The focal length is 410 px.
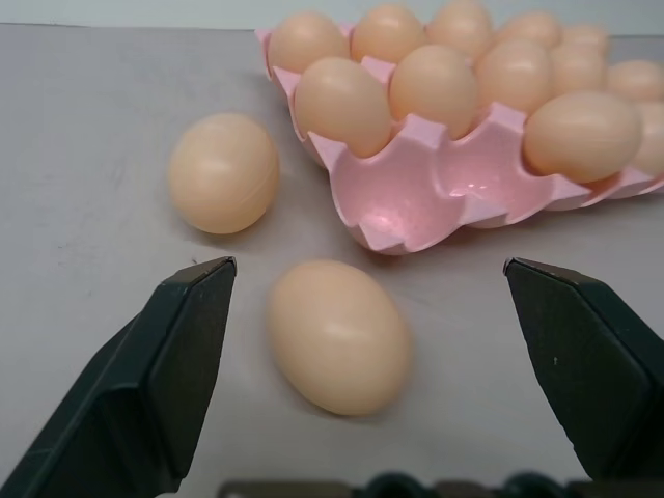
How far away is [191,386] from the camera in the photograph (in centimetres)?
7.2

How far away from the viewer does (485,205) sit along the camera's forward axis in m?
0.161

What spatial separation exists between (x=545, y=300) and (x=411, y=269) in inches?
3.79

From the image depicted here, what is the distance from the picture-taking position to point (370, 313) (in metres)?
0.120

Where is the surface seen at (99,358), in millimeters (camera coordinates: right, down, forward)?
(-37, 17, 64)

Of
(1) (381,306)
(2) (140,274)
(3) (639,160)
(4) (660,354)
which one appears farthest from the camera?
(3) (639,160)

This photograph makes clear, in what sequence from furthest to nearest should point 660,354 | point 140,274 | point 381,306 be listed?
point 140,274 → point 381,306 → point 660,354

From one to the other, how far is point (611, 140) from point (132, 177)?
208 mm

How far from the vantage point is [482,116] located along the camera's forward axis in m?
0.183

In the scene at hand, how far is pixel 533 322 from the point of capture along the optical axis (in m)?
0.091

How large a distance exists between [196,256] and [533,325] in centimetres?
12.1

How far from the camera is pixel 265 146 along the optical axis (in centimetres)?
15.6

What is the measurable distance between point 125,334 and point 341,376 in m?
0.063

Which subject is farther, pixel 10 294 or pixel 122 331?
pixel 10 294

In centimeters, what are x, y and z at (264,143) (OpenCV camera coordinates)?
(-2.6, -4.1, 15.6)

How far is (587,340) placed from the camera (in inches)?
2.81

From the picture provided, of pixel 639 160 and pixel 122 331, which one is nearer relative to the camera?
pixel 122 331

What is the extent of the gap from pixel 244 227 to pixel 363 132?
59 mm

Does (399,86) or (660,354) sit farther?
(399,86)

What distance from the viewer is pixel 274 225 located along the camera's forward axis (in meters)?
0.178

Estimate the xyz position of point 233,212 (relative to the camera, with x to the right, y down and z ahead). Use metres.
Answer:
(-0.036, -0.014, 0.148)

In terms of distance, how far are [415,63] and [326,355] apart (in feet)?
0.421

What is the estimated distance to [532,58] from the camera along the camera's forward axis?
19.3 centimetres
